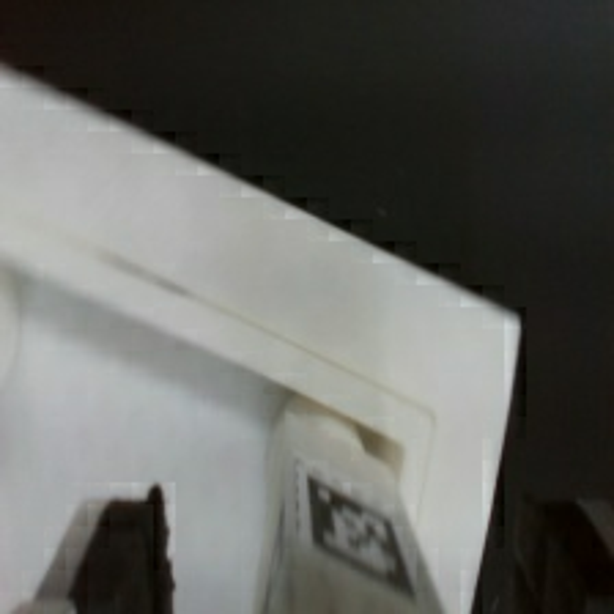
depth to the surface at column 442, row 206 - 14.8 cm
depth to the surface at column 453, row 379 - 12.4 cm
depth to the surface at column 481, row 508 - 12.6 cm
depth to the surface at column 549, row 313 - 15.4 cm
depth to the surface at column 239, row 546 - 14.7 cm
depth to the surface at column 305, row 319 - 11.9 cm
